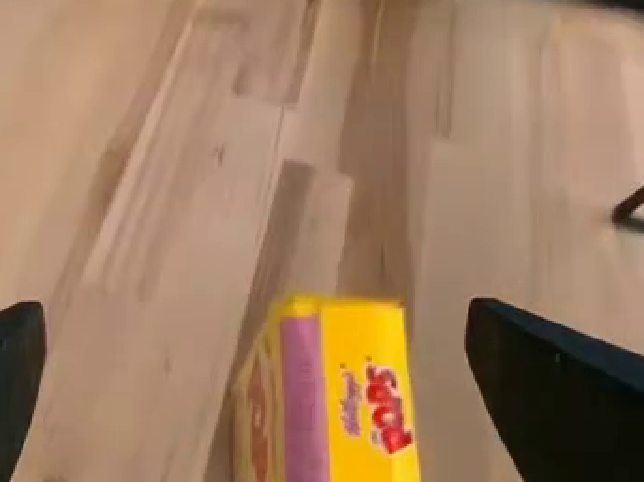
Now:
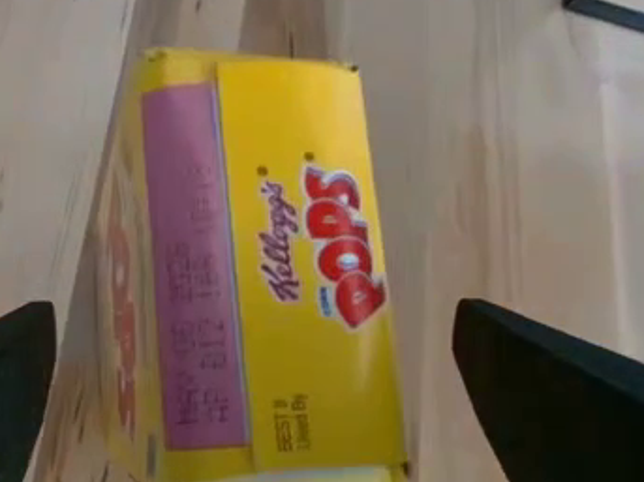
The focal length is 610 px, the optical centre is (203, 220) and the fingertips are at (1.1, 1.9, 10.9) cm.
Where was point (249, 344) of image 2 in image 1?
[332, 457]
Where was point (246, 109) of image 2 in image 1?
[336, 331]
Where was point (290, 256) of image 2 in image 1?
[356, 412]
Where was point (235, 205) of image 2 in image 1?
[328, 382]
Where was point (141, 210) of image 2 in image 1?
[276, 380]
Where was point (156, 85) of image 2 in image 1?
[288, 314]
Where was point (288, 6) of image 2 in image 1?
[379, 227]
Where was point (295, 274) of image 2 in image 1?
[359, 423]
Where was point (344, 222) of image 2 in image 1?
[387, 396]
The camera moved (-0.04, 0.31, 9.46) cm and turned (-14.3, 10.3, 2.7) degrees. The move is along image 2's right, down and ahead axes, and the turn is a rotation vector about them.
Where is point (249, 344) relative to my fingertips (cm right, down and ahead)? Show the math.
In image 1: (332, 457)
Lens distortion: too large to triangulate
Estimated depth ≈ 8.6 cm
Right of the camera = (x - centre x) × depth / focal length = (249 - 203) × 8.6 / 610 = 0.6 cm
Down from the camera = (y - centre y) × depth / focal length = (344 - 220) × 8.6 / 610 = 1.7 cm
From the fingertips = (right, down, depth) - fingertips = (0.6, 1.7, 8.6) - (1.1, 1.9, 10.9) = (-0.5, -0.2, -2.3) cm
Between the fingers? yes
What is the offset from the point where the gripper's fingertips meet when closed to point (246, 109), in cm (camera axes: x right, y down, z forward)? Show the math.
In image 1: (336, 331)
Lens distortion: small
Corrected for the turn = (336, 331) rotated by (14.3, -10.3, -2.7) degrees = (224, 173)
Disparity in y = 173 - 109 = 64 px
Pixels from centre = 173 - 220 = -47 px
Depth = (focal length × move down - pixels from centre × move ahead) / disparity = (610 × 0.31 - (-47) × 9.46) / 64 = (189.1 - (-444.62)) / 64 = 633.72 / 64 = 9.9 cm
Right of the camera = (x - centre x) × depth / focal length = (246 - 203) × 9.9 / 610 = 0.7 cm
Down from the camera = (y - centre y) × depth / focal length = (109 - 220) × 9.9 / 610 = -1.8 cm
From the fingertips = (right, down, depth) - fingertips = (0.7, -1.8, 9.9) - (1.1, 1.9, 10.9) = (-0.4, -3.7, -1.0) cm
Between the fingers? no
